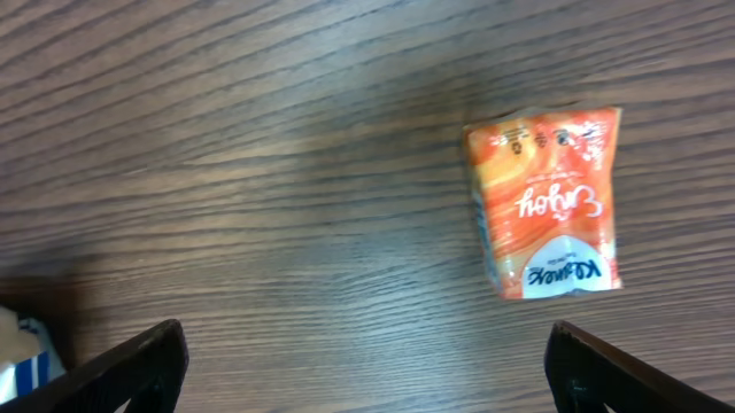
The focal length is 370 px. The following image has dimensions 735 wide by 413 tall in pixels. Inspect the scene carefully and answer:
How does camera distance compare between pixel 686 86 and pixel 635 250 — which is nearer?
pixel 686 86

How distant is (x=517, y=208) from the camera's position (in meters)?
0.14

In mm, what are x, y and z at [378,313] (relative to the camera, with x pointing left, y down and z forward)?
(-8, 59, 201)

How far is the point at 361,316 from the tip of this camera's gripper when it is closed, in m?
0.11

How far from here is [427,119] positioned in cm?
16.1

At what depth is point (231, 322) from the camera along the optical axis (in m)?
0.21

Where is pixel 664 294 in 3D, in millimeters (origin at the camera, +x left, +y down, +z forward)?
(-146, 44, 180)

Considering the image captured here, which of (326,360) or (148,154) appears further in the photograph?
(326,360)

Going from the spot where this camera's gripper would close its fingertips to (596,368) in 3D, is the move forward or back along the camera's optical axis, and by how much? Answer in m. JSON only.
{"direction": "back", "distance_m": 0.021}

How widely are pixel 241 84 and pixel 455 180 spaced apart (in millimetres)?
105

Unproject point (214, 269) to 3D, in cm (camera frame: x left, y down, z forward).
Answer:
(8.1, 3.5, 20.1)

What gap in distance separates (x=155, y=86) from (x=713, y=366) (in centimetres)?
30.9

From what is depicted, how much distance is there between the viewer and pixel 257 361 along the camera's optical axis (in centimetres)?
22.2

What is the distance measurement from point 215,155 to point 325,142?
2.13 inches

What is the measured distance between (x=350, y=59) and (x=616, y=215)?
0.14 m

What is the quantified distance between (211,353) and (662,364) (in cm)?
25.0

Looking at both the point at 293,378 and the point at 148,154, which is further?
the point at 293,378

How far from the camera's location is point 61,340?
0.762 feet

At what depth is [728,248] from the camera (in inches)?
6.63

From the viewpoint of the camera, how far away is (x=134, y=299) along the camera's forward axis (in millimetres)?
214

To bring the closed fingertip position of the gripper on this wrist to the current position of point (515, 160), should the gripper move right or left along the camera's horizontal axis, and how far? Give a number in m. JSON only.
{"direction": "right", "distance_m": 0.056}

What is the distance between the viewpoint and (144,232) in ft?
0.65

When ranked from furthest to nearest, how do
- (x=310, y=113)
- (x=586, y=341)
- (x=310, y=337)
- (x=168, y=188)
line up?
(x=310, y=337)
(x=168, y=188)
(x=310, y=113)
(x=586, y=341)

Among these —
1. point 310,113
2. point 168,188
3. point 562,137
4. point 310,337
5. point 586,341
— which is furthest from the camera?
point 310,337

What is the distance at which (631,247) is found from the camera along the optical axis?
0.17 metres

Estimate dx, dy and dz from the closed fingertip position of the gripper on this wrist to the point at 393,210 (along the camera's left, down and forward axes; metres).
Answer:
(-0.014, -0.032, 0.084)
